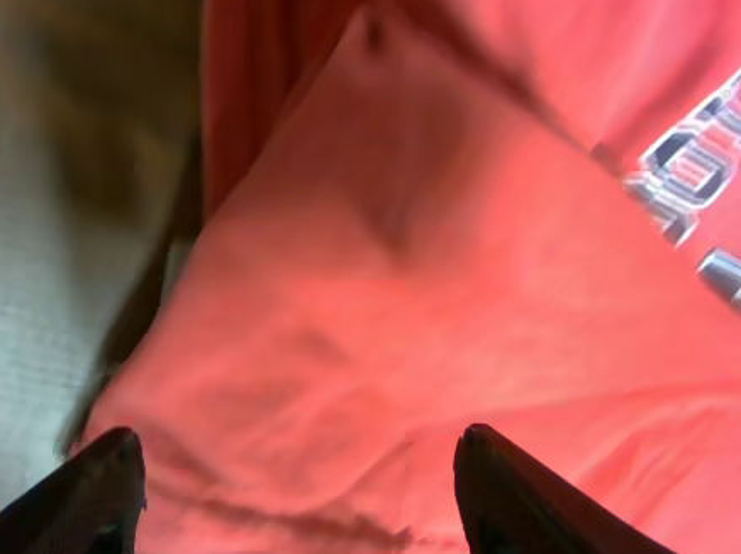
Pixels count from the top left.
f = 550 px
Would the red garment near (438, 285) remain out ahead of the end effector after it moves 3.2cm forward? yes
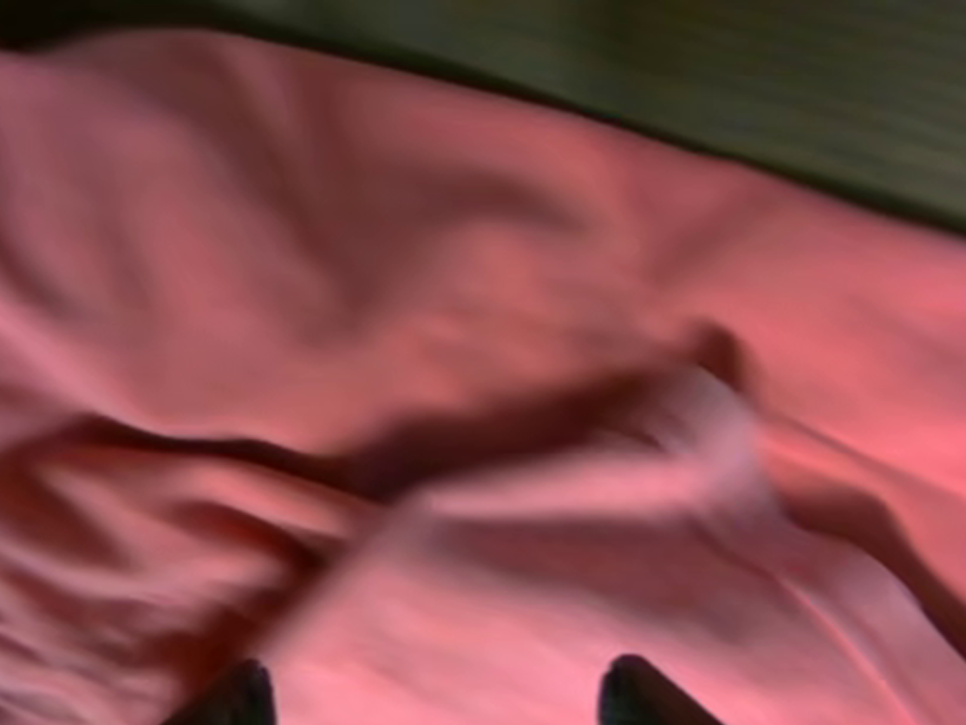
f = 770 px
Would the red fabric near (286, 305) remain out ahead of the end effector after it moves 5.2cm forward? yes
